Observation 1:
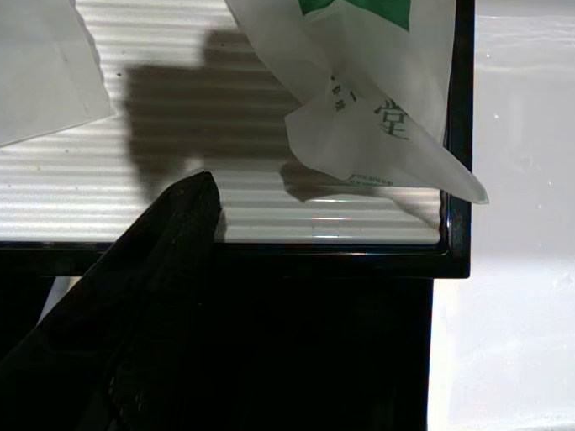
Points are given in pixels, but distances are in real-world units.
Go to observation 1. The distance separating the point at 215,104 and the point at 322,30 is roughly forty-two millimetres.
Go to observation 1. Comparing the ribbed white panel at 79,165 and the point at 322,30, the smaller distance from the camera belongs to the point at 322,30.
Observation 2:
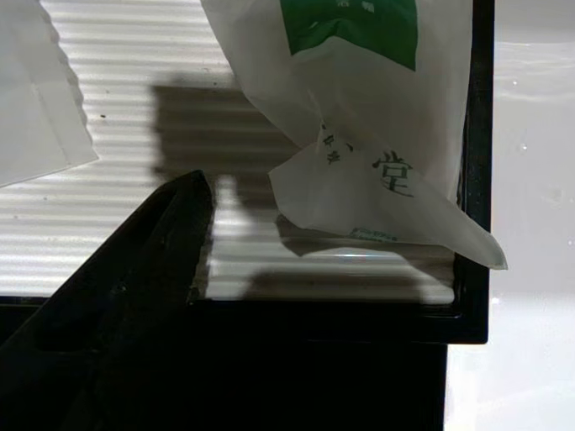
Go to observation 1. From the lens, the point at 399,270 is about one hundred fifty-three millimetres away.
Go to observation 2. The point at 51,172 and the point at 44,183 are three millimetres apart.
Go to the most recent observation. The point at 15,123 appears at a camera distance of one hundred thirty-six millimetres.
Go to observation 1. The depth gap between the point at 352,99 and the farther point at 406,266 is thirty-three millimetres.
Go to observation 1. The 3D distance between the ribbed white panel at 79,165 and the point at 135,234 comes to fifty-five millimetres.
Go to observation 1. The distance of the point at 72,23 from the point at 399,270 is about one hundred nine millimetres.
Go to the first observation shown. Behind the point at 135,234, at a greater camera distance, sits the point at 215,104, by forty-four millimetres.
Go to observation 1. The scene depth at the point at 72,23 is one hundred forty-nine millimetres.
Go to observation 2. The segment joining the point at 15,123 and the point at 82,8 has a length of thirty-four millimetres.
